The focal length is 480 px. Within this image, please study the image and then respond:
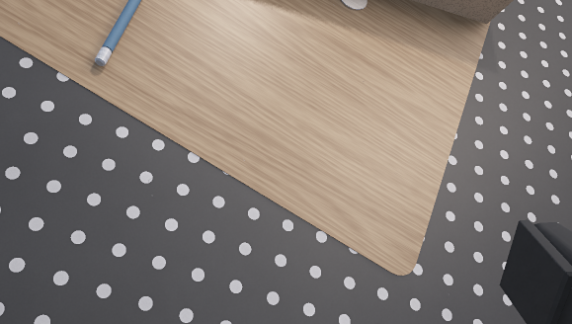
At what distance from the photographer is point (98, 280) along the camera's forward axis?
0.788 ft

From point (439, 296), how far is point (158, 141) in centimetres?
19.7

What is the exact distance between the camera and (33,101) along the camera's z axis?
0.264 m

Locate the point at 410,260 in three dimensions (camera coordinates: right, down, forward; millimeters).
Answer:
(77, 62, 312)

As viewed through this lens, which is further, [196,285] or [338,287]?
[338,287]

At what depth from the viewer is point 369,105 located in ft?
1.153

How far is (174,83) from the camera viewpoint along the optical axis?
11.86 inches

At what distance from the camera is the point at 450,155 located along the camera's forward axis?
0.360m

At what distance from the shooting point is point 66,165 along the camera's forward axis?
0.257m

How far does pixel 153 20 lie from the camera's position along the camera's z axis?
31.5 centimetres

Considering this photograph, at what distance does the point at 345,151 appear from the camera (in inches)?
12.89

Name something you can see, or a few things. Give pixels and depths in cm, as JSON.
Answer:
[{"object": "pen", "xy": [128, 10], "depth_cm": 30.2}]

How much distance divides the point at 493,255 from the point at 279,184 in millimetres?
155

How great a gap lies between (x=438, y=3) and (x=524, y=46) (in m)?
0.090

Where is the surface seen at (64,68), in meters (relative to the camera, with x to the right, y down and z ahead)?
(-0.132, -0.056, 0.278)

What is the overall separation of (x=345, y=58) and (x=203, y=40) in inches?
4.21
